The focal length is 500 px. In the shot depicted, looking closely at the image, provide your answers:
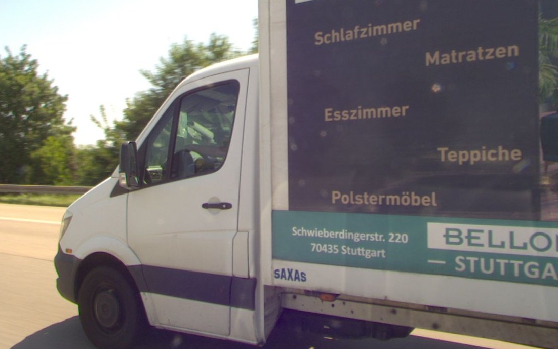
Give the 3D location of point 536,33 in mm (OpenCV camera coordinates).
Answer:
(1213, -644, 2410)

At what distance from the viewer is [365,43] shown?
308 cm

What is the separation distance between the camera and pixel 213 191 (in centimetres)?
346

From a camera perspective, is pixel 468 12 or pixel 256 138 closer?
pixel 468 12

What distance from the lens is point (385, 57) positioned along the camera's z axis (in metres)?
2.74

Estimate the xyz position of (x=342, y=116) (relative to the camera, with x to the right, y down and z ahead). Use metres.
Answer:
(0.37, -0.33, 2.96)

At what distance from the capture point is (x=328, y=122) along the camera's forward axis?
306 cm

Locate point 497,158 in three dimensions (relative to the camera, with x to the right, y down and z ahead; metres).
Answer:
(1.08, -0.08, 2.52)

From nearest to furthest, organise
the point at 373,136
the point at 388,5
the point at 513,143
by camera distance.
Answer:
the point at 513,143 → the point at 388,5 → the point at 373,136

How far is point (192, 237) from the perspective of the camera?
3.60 meters

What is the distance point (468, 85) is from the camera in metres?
2.55

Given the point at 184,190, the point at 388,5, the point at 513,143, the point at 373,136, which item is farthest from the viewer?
the point at 184,190

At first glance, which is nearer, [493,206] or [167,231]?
[493,206]

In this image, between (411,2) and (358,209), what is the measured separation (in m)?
1.15

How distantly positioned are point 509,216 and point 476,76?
679 millimetres

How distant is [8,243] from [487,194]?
9.84 metres

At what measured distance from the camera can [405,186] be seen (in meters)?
2.74

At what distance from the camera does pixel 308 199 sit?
10.4 feet

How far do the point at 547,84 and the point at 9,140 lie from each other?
27.8m

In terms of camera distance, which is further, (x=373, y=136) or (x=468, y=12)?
(x=373, y=136)

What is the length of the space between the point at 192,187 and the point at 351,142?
1.26m

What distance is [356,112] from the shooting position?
3060 mm

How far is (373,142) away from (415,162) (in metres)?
0.38
